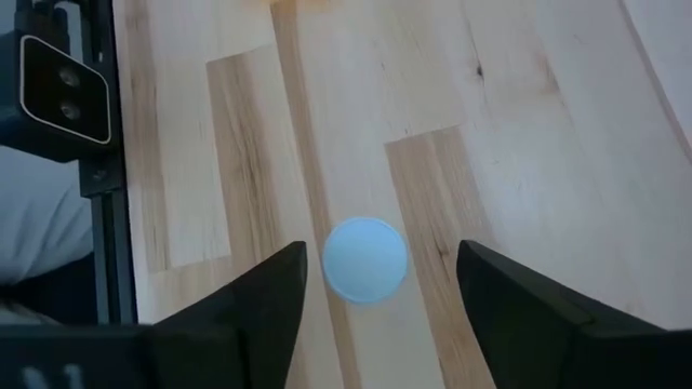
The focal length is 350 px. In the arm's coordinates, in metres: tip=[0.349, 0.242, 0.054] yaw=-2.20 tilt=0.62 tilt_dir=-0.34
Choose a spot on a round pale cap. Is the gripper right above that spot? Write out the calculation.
Round pale cap: at (366, 259)
Where the gripper would land: (386, 254)
Offset right in the picture ~ -0.006 m
Offset up in the picture ~ -0.002 m
Picture right, in the arm's axes = (cos(yaw), sin(yaw)) = (cos(-2.20), sin(-2.20)) = (-0.589, -0.808)
Picture up, in the arm's axes = (-sin(yaw), cos(yaw)) = (0.808, -0.589)
Move = offset right * picture right + offset up * picture up = -0.006 * (-0.589, -0.808) + (-0.002) * (0.808, -0.589) = (0.002, 0.006) m
Goal = tip + move = (0.349, 0.242) + (0.002, 0.006) = (0.351, 0.248) m
Distance to move = sqrt(0.002**2 + 0.006**2) = 0.006 m
Lined up (within 0.02 m)? 0.006 < 0.02, so yes
